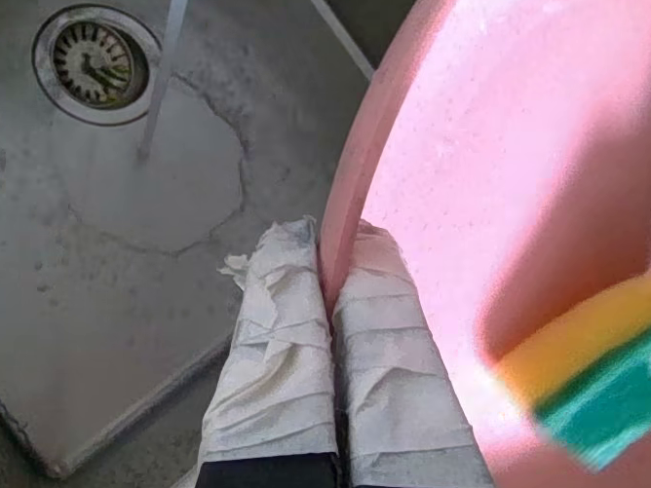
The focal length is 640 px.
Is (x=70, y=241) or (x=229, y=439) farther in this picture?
(x=70, y=241)

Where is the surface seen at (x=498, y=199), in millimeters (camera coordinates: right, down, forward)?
(44, -11, 169)

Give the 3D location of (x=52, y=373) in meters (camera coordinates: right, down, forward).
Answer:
(-0.214, 0.102, 0.472)

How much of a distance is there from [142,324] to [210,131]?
8.00 inches

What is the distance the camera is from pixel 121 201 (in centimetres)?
54.6

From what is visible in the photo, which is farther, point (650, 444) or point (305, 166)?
point (305, 166)

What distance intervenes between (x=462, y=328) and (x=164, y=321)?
39.2 cm

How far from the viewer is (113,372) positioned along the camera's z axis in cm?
49.3

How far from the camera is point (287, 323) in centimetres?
10.1

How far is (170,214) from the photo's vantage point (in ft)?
1.848

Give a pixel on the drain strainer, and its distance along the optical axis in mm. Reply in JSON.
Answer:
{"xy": [92, 65], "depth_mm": 571}

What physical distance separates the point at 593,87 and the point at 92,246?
1.445 feet

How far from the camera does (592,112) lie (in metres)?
0.175

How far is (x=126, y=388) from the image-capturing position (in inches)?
19.42

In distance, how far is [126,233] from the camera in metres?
0.538

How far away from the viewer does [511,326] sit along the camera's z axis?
188 millimetres

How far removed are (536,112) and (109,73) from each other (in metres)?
0.500
